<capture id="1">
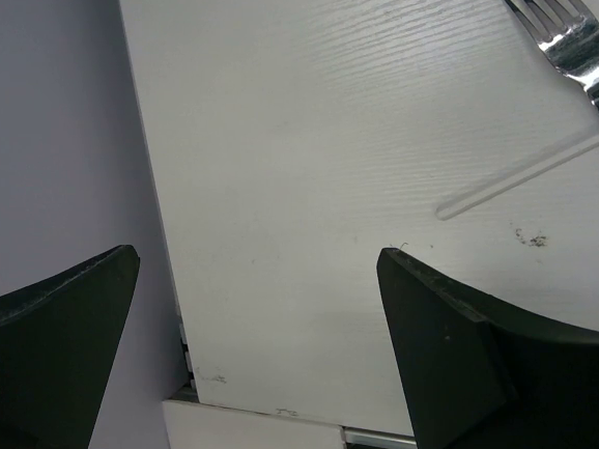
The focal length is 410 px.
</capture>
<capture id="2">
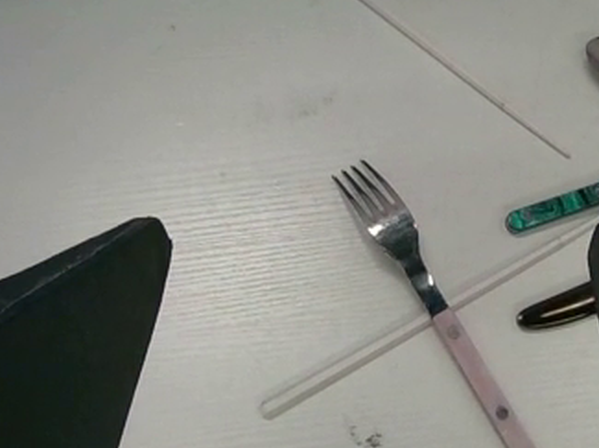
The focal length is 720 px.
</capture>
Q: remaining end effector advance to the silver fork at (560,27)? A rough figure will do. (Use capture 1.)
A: 5 in
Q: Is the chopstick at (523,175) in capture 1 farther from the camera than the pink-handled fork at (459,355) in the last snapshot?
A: nope
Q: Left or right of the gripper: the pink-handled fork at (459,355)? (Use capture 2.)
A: right
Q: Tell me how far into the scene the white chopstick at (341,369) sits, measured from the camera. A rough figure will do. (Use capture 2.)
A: 14 in
